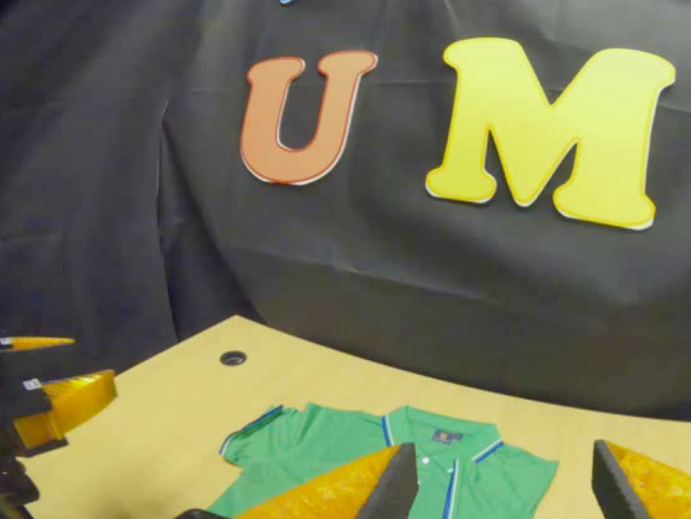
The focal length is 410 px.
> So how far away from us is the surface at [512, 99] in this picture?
The surface at [512, 99] is at a depth of 20.1 inches.
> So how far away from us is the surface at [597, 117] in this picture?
The surface at [597, 117] is at a depth of 17.5 inches.
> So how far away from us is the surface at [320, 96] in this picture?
The surface at [320, 96] is at a depth of 27.3 inches.
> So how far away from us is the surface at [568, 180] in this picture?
The surface at [568, 180] is at a depth of 19.2 inches.
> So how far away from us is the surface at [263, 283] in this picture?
The surface at [263, 283] is at a depth of 33.7 inches.
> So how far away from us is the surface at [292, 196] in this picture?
The surface at [292, 196] is at a depth of 30.2 inches.
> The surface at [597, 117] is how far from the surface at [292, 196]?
A straight line from the surface at [292, 196] to the surface at [597, 117] would be 21.9 inches long.
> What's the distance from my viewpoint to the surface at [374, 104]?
The range from the camera to the surface at [374, 104] is 25.3 inches.
